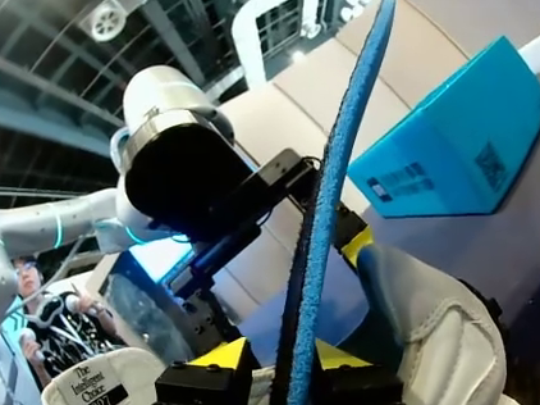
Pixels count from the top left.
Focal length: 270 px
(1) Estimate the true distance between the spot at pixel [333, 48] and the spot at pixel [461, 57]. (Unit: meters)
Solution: It's about 1.20 metres.
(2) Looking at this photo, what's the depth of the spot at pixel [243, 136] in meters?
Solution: It's roughly 1.97 metres from the lens.
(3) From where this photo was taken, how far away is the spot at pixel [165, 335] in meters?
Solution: Its depth is about 2.12 metres.
